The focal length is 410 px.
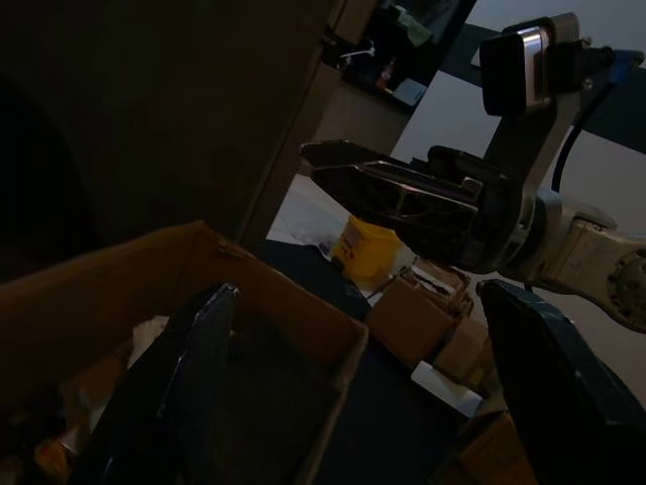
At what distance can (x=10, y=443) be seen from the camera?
365 millimetres

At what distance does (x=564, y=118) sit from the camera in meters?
0.196

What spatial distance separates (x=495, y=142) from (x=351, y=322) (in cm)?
39.7

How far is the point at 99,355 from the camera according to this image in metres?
0.492

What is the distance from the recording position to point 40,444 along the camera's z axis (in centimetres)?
36.9

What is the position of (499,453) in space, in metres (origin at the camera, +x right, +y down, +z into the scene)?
(0.379, 0.476, 0.904)

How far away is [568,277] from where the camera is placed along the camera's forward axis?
0.776 feet

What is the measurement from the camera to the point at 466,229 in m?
0.190

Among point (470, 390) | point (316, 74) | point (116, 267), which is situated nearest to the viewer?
point (116, 267)

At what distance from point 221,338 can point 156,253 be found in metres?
0.451

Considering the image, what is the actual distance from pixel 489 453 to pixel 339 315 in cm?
61.3

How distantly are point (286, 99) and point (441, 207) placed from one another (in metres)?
0.514

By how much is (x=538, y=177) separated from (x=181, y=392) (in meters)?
0.193

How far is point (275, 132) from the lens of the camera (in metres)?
0.656

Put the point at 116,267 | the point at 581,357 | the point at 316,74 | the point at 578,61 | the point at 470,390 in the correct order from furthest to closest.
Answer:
the point at 470,390 → the point at 316,74 → the point at 116,267 → the point at 578,61 → the point at 581,357

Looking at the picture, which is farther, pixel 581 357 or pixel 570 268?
pixel 570 268

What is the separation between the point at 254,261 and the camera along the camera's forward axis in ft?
2.004

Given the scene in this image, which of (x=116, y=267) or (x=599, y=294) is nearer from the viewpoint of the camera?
(x=599, y=294)

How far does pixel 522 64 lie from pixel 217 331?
18.2cm

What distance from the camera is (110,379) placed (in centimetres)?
47.5

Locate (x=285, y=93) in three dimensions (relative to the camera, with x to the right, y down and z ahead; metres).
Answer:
(-0.067, -0.224, 0.630)

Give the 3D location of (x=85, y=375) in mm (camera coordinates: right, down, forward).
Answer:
(-280, 157, 467)

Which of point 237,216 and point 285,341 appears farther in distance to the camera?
point 237,216
